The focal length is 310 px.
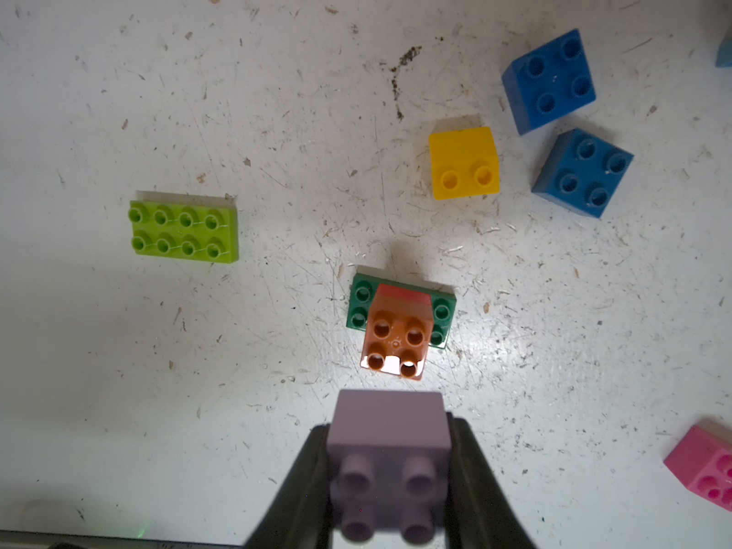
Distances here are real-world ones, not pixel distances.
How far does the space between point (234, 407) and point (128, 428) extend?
0.287 feet

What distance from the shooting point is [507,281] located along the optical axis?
7.32 inches

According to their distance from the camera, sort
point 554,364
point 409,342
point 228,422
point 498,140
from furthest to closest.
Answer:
point 228,422 → point 554,364 → point 498,140 → point 409,342

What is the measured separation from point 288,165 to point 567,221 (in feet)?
0.557

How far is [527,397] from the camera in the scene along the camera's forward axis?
0.655ft

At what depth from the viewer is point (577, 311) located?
0.603 ft

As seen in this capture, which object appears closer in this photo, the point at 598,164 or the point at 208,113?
the point at 598,164

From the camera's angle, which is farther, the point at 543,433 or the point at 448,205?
the point at 543,433

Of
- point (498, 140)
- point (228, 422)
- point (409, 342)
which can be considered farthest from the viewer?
point (228, 422)

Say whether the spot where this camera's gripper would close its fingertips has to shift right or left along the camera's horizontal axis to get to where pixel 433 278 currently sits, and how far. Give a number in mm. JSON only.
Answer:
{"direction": "right", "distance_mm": 37}

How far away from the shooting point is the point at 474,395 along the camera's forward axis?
20.4cm

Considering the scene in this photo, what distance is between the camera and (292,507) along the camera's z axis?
0.221 ft

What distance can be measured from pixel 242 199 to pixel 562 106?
18.5cm

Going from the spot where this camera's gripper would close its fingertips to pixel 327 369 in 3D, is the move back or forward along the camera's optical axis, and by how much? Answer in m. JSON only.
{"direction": "forward", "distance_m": 0.118}

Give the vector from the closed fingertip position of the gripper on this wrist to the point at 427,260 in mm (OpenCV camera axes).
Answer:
(33, -57, 94)

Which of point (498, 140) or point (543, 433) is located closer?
point (498, 140)

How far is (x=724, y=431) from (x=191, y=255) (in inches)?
13.98

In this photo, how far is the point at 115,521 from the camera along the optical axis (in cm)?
26.4

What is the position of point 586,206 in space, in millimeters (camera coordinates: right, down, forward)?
(116, -33, 153)

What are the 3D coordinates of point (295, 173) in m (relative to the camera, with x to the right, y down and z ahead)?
(-0.042, -0.058, 0.190)

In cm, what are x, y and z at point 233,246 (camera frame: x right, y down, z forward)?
(-8.2, -1.7, 19.8)

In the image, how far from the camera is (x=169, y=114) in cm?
19.3

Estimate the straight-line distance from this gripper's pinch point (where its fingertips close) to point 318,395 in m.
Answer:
0.132

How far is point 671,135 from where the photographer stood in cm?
15.7

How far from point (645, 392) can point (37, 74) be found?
16.67 inches

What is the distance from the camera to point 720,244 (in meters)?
0.165

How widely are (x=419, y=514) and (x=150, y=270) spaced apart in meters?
0.218
